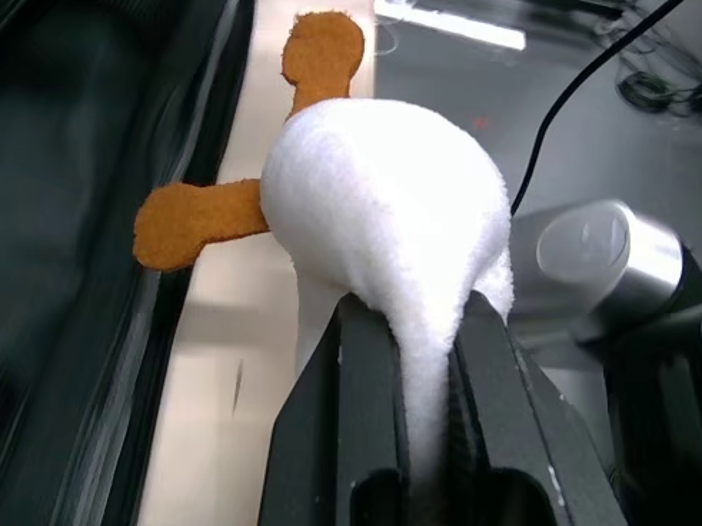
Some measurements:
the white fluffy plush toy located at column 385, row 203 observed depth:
7.7 centimetres
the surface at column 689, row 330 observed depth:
25.3 centimetres
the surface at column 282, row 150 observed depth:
9.4 centimetres
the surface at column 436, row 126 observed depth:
8.9 centimetres
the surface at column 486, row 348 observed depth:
7.0 centimetres
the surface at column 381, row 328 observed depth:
7.2 centimetres
